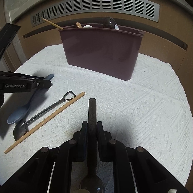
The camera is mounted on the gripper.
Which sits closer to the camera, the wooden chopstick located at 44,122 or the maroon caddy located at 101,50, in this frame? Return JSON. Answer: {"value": "wooden chopstick"}
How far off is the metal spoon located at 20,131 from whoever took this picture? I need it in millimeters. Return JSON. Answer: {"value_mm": 114}
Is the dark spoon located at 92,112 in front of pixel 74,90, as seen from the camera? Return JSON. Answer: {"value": true}
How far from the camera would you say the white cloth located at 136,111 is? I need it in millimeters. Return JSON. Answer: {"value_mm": 144}
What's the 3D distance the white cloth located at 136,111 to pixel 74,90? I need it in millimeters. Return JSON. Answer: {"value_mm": 121}
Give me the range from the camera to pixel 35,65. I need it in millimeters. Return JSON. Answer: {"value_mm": 256}
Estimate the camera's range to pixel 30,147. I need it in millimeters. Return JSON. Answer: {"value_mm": 102}
